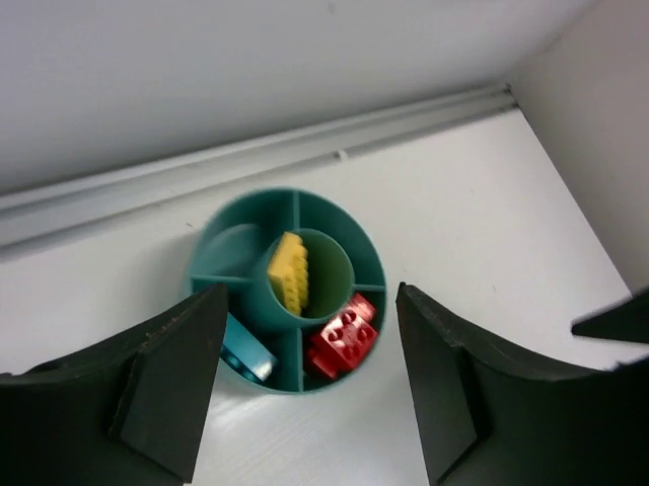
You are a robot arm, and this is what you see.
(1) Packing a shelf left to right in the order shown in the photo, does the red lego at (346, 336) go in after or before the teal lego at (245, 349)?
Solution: After.
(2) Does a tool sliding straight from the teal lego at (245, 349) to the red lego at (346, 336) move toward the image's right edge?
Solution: Yes.
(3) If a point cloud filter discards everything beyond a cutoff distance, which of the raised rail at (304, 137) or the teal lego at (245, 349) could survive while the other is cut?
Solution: The teal lego.
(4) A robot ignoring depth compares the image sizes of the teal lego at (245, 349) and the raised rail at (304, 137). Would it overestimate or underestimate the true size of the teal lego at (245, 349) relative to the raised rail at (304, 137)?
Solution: Overestimate.
